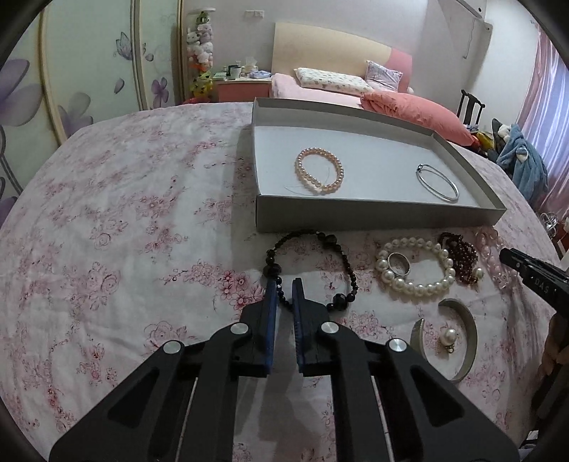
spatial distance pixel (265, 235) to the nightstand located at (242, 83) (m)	1.849
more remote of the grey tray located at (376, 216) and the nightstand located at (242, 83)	nightstand
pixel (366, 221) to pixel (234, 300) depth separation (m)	0.034
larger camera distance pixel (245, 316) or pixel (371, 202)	pixel (371, 202)
